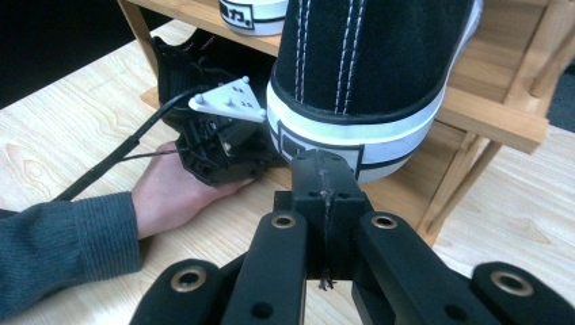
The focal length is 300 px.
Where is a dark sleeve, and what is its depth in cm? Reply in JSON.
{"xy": [68, 240], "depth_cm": 24.9}
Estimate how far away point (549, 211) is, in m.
0.32
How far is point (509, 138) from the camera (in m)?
0.15
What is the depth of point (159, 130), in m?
0.43
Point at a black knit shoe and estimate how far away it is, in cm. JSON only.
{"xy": [370, 52], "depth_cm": 11.4}
